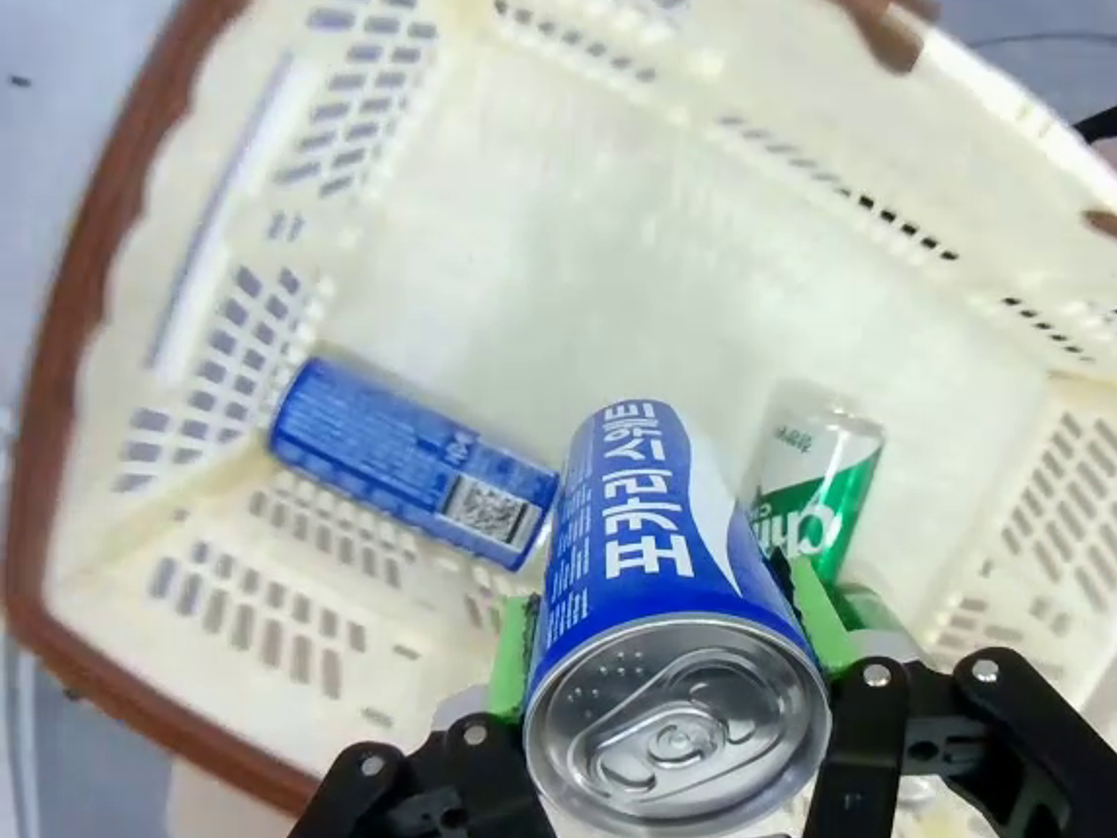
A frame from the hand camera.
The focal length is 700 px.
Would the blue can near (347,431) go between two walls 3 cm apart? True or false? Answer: false
